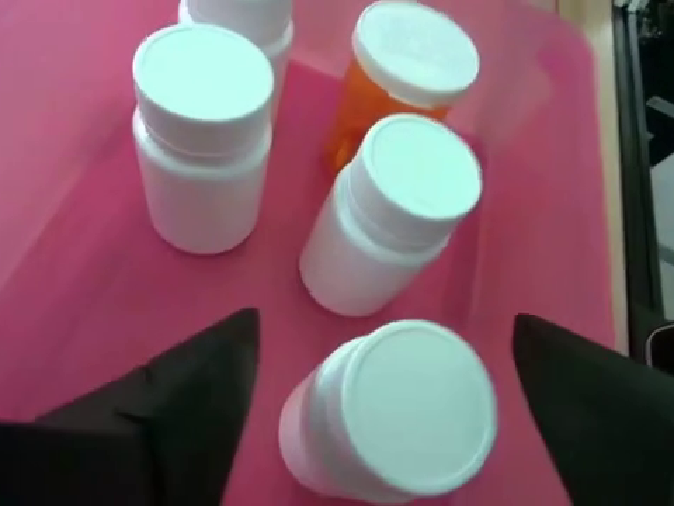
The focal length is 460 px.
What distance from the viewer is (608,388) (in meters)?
0.072

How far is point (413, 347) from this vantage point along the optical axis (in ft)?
0.327

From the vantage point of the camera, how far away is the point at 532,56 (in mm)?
198

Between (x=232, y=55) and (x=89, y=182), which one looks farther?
(x=89, y=182)

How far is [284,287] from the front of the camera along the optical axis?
0.586 ft

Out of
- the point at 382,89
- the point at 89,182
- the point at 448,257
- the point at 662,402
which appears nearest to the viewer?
the point at 662,402

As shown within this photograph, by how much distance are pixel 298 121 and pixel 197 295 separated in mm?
98

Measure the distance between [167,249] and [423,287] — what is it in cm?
10.4

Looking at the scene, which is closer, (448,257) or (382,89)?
(382,89)

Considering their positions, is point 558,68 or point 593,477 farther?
point 558,68

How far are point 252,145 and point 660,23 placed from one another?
0.508 meters

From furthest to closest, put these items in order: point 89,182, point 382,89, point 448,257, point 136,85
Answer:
point 448,257 > point 89,182 > point 382,89 > point 136,85

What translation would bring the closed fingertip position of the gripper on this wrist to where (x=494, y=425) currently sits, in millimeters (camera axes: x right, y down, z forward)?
(20, 17, -12)

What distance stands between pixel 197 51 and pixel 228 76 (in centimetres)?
1.1

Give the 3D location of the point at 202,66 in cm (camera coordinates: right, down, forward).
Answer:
(-3.5, -4.9, 12.2)

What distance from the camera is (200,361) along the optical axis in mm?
76

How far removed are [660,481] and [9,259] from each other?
18.6cm

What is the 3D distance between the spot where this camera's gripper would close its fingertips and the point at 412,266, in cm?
3.3

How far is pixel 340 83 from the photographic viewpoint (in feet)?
0.771

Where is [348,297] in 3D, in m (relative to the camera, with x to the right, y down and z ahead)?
(0.004, 0.016, 0.161)

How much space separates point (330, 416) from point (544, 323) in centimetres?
5.0

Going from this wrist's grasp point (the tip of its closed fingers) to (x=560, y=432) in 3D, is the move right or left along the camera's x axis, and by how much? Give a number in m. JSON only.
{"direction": "right", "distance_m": 0.029}

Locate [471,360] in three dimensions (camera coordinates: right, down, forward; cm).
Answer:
(3.0, 2.4, 10.1)

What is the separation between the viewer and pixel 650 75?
18.97 inches

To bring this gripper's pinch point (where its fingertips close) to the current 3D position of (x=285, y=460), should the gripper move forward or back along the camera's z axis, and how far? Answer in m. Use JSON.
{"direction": "forward", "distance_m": 0.038}

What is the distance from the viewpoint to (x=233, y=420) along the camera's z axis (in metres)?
0.089

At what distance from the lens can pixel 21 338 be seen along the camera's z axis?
148 millimetres
